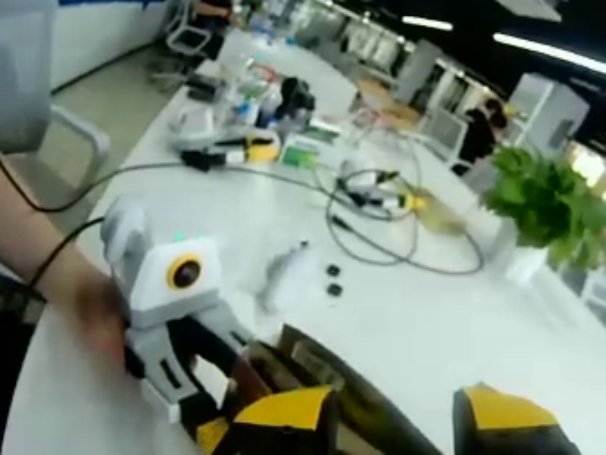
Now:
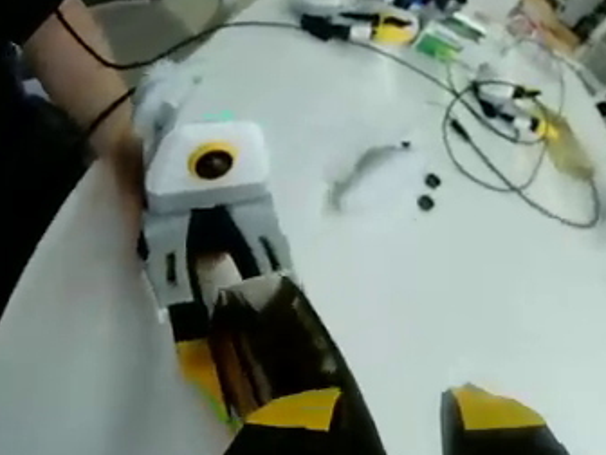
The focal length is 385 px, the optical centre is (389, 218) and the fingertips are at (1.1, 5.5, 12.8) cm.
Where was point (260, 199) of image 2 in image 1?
[217, 305]
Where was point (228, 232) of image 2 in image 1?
[202, 334]
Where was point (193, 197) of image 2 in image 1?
[170, 308]
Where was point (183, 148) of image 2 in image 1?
[161, 265]
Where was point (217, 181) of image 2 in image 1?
[189, 289]
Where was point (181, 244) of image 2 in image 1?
[168, 351]
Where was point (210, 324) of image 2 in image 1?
[219, 410]
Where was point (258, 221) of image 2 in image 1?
[222, 322]
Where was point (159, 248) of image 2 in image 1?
[151, 358]
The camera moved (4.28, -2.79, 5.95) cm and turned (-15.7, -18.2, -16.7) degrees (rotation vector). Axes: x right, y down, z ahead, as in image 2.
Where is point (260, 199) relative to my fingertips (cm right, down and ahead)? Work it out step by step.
Same point in image 1: (217, 305)
Lens distortion: too large to triangulate
Depth by eye ≈ 24.4 cm
Right of the camera ≈ -8.5 cm
Down from the camera ≈ -1.2 cm
From the fingertips = (right, down, depth) - fingertips = (-8.5, -1.2, 24.4) - (1.1, 5.5, 12.8) = (-9.6, -6.7, 11.6) cm
Between the fingers? no
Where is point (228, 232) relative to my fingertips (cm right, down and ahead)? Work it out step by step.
Same point in image 1: (202, 334)
Lens distortion: too large to triangulate
Depth by eye ≈ 23.1 cm
Right of the camera ≈ -10.3 cm
Down from the camera ≈ 0.9 cm
From the fingertips = (right, down, depth) - fingertips = (-10.3, 0.9, 23.1) - (1.1, 5.5, 12.8) = (-11.4, -4.6, 10.3) cm
Between the fingers? no
